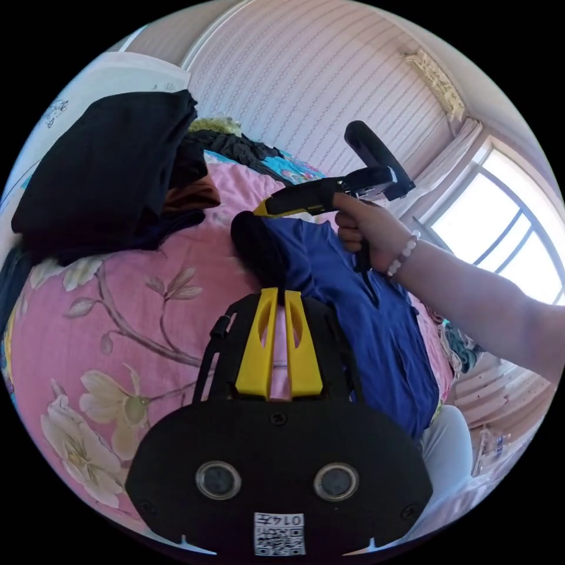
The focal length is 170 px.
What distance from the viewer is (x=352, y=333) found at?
0.835 ft

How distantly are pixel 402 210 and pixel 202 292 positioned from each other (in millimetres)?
2433

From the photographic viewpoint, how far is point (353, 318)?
0.281 metres

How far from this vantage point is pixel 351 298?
0.316 metres

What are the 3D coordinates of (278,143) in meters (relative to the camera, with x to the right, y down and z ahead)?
(-0.075, -1.430, 1.273)

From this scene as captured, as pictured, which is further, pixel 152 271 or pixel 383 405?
pixel 383 405

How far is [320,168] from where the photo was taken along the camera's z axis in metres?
1.528

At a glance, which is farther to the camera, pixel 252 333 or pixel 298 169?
pixel 298 169

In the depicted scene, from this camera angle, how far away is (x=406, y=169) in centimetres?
141.5

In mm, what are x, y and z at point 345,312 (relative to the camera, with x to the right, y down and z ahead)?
(106, 44, 282)

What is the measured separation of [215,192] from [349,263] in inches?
13.64

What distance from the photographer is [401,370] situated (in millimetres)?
273

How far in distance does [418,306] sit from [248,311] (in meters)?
0.764

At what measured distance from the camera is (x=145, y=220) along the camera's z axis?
0.462ft

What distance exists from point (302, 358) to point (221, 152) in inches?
29.81

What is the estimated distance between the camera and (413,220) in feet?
5.451

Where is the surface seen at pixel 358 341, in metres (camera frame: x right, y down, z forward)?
(0.121, 0.088, 0.252)

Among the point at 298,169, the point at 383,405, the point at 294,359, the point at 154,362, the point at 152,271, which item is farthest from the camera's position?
the point at 298,169

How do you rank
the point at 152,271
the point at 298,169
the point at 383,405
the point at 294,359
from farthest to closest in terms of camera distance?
1. the point at 298,169
2. the point at 383,405
3. the point at 152,271
4. the point at 294,359

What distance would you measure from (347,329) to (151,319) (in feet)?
0.873

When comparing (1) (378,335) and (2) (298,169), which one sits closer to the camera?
(1) (378,335)

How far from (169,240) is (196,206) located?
7.6 cm

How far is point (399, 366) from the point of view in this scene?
0.911ft
